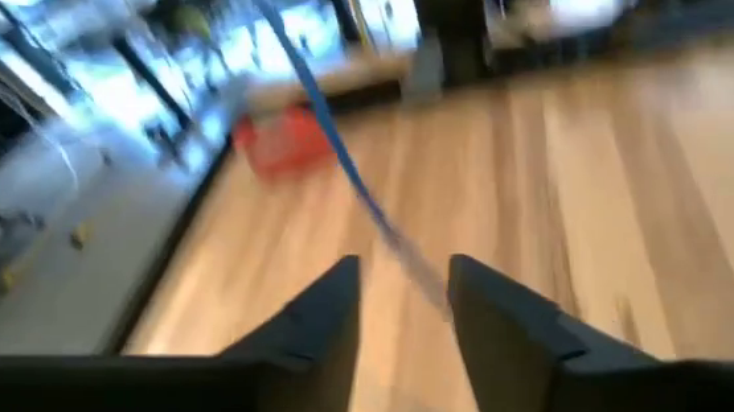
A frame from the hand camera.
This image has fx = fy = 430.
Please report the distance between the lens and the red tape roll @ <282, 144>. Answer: 51.7 centimetres
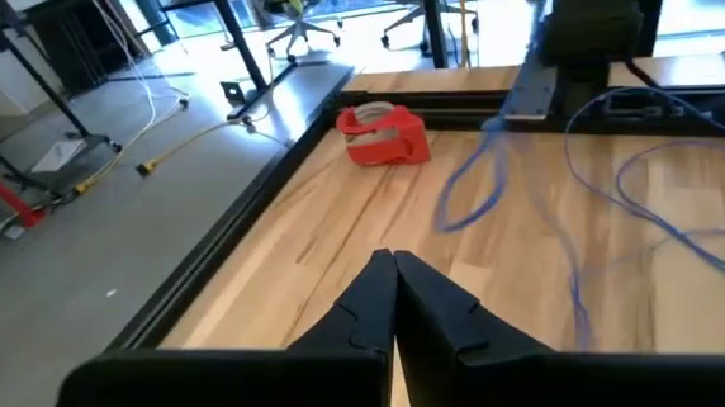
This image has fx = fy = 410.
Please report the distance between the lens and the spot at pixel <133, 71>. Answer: 429.5 centimetres
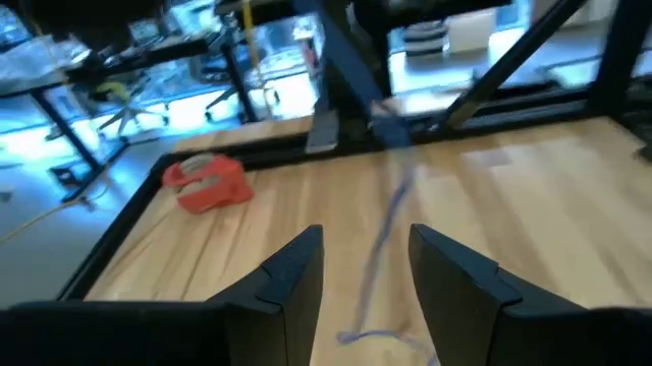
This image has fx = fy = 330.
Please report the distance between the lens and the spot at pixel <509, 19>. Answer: 281.8 centimetres
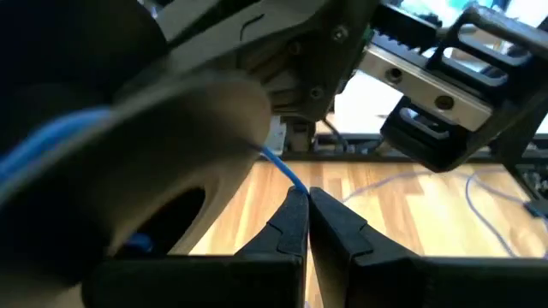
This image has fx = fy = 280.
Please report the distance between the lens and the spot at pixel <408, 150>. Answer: 12.3 centimetres
